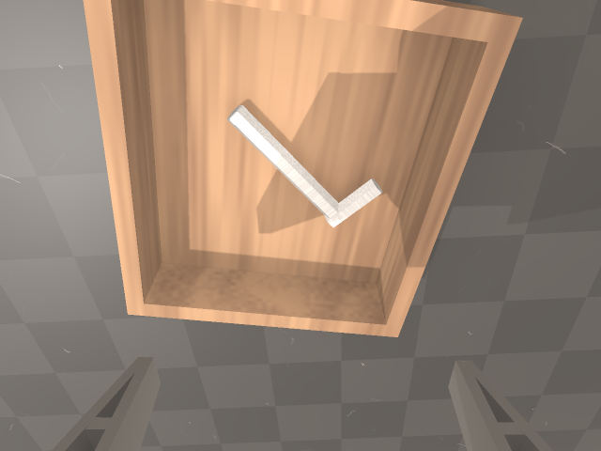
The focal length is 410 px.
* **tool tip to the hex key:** 6 centimetres
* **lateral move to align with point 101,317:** left: 9 centimetres
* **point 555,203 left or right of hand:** right
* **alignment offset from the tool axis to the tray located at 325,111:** right: 1 centimetre; up: 6 centimetres
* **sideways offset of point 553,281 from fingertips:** right: 10 centimetres
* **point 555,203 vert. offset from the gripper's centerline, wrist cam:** up: 2 centimetres
